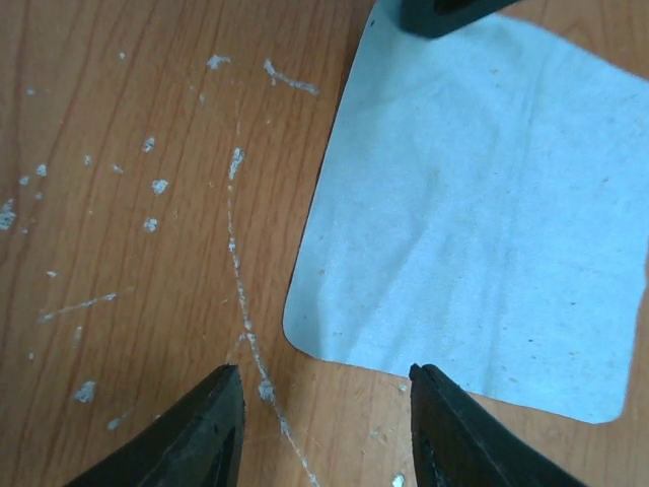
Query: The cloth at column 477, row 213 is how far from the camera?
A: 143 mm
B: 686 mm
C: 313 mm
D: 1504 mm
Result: A
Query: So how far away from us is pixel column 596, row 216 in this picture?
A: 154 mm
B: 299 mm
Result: A
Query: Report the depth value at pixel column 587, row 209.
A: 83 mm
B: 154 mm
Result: B
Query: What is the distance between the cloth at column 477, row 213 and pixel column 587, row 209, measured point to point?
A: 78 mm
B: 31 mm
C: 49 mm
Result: C
